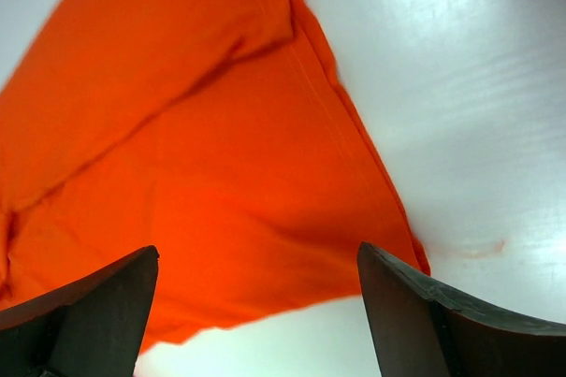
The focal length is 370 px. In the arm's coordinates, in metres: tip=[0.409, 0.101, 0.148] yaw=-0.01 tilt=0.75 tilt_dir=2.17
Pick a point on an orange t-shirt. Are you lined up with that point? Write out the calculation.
Orange t-shirt: at (176, 115)
Where the gripper would land if it went straight down: (342, 190)
Error right in the image: about -0.131 m
Error up in the image: about 0.048 m
Image right, in the arm's axes = (cos(yaw), sin(yaw)) = (cos(-0.01), sin(-0.01)) = (1.000, -0.010)
Image up, in the arm's axes = (-sin(yaw), cos(yaw)) = (0.010, 1.000)
Move = error right * image right + error up * image up = -0.131 * (1.000, -0.010) + 0.048 * (0.010, 1.000) = (-0.131, 0.049) m
New position = tip + move = (0.409, 0.101) + (-0.131, 0.049) = (0.278, 0.150) m
Distance to move = sqrt((-0.131)^2 + 0.049^2) = 0.140 m
Lined up (within 0.02 m)? 0.140 >= 0.02, so no
